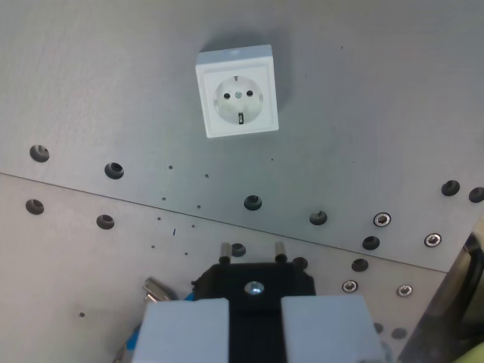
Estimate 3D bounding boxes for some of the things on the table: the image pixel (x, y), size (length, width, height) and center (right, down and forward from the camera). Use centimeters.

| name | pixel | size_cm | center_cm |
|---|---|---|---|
| white power socket | [237, 86] | [6.2, 5.9, 5.1] | [-0.3, -7.8, 38.5] |

